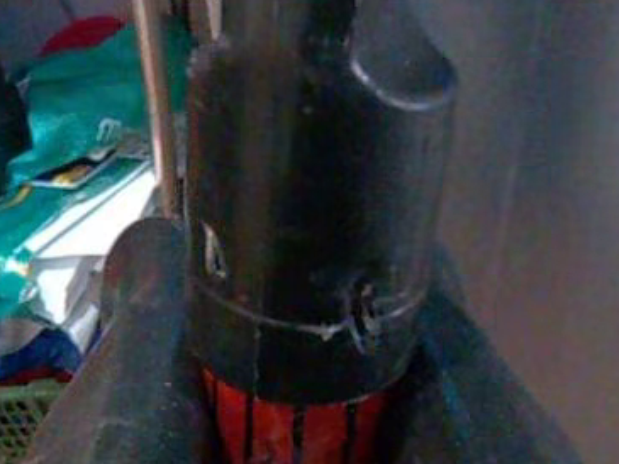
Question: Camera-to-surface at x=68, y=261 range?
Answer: About 23.8 inches from the camera.

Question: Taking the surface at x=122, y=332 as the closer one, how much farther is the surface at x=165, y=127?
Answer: The surface at x=165, y=127 is farther by 21.4 inches.

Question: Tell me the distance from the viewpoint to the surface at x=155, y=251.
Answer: Looks like 3.3 inches.

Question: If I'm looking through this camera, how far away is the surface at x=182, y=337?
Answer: Looks like 2.6 inches.

